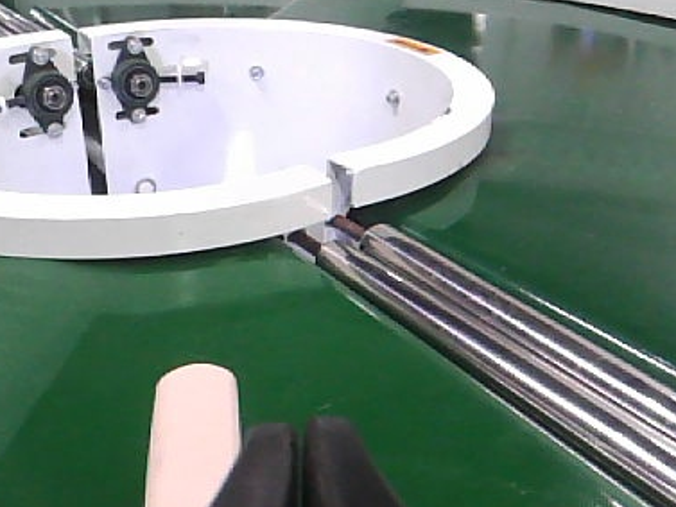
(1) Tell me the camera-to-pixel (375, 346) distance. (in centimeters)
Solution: about 54.2cm
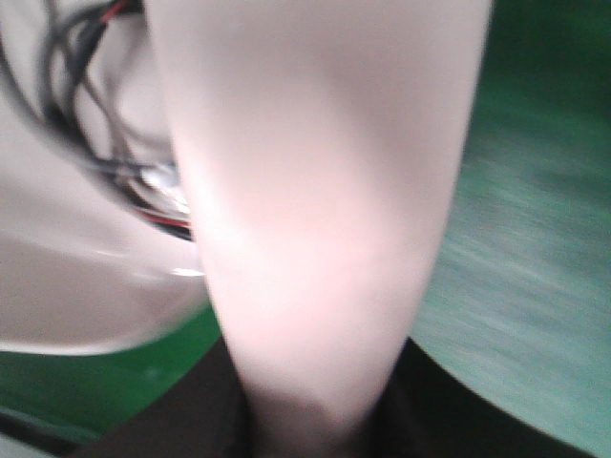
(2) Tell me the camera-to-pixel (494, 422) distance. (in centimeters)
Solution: about 6.8cm
